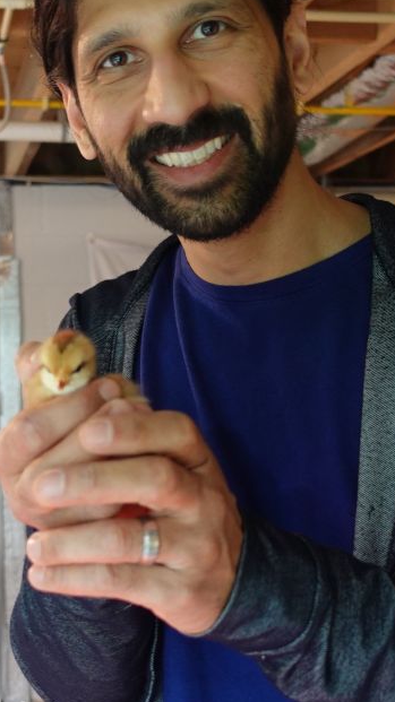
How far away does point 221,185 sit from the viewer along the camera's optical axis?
1092 mm

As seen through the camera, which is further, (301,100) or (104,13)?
(301,100)

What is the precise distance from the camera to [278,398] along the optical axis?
1121 millimetres

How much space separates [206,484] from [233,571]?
76 millimetres

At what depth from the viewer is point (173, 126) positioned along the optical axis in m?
1.06

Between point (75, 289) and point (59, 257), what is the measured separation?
20 centimetres

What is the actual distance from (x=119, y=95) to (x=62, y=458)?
54 centimetres

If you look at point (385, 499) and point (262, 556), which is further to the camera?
point (385, 499)

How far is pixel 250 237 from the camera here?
3.83 ft

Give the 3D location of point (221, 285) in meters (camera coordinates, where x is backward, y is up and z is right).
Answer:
(-1.21, 0.08, 0.03)

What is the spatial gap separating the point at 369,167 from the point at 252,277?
4.95m

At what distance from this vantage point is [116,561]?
71cm

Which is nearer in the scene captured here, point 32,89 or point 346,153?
point 32,89

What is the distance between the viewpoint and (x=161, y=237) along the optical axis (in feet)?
17.4

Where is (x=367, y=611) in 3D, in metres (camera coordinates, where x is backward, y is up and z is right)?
(-0.80, -0.22, 0.14)

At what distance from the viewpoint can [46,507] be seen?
71cm

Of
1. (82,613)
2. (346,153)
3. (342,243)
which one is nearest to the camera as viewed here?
(82,613)

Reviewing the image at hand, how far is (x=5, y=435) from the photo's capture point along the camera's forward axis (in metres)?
0.77

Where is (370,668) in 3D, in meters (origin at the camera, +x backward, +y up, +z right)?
(-0.80, -0.27, 0.15)

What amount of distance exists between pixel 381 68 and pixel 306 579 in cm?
299

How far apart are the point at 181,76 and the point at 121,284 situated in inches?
13.3

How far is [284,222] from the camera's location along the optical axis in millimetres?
1186

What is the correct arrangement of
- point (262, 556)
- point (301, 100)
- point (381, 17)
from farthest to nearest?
point (381, 17), point (301, 100), point (262, 556)
